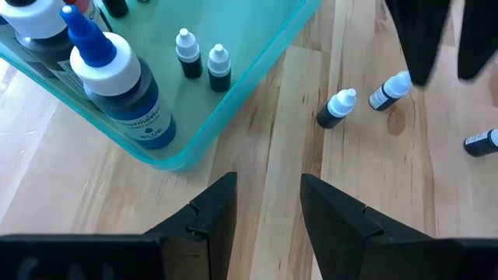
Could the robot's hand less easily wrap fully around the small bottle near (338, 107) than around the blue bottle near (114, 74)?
no
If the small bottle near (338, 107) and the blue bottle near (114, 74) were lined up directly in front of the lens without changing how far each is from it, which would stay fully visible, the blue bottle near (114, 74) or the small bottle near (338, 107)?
the blue bottle
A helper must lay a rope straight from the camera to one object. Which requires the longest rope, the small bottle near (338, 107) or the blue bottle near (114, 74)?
the small bottle
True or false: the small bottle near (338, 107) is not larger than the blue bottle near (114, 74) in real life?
true
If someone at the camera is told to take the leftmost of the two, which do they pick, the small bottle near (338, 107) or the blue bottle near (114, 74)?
the blue bottle
